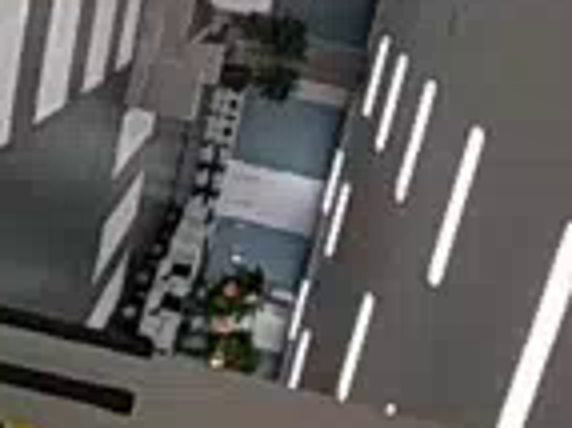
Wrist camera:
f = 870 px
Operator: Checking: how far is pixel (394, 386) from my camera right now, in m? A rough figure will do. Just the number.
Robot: 7.31
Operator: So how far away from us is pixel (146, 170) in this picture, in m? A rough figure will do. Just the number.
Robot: 8.98
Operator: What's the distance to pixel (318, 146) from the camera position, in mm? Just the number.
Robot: 15716
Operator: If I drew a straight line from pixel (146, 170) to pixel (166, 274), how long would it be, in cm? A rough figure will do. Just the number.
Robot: 188
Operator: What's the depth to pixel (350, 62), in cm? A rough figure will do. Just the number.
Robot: 1525
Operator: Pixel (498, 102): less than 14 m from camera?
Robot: Yep
